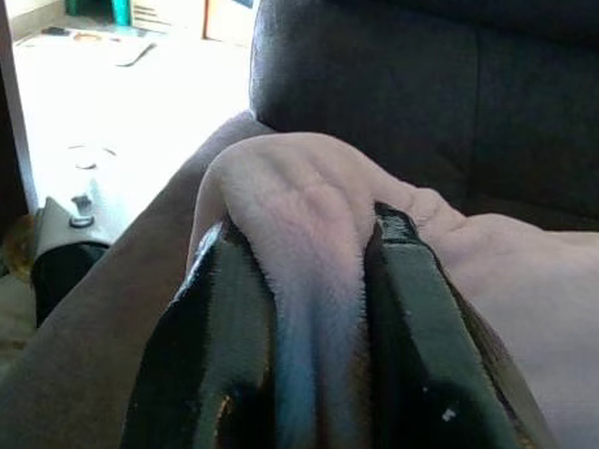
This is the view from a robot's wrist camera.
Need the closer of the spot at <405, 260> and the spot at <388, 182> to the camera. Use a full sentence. Checking the spot at <405, 260> against the spot at <388, 182>, the one with less depth is the spot at <405, 260>.
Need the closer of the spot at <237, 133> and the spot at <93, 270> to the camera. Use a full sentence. Checking the spot at <237, 133> against the spot at <93, 270>, the one with less depth is the spot at <93, 270>.
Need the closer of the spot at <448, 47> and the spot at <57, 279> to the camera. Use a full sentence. Checking the spot at <448, 47> against the spot at <57, 279>, the one with less depth is the spot at <448, 47>.
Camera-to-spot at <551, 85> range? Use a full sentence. The spot at <551, 85> lies at roughly 600 mm from the camera.
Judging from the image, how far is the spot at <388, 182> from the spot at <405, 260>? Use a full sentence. The vector from the spot at <388, 182> to the spot at <405, 260> has a length of 32 mm.
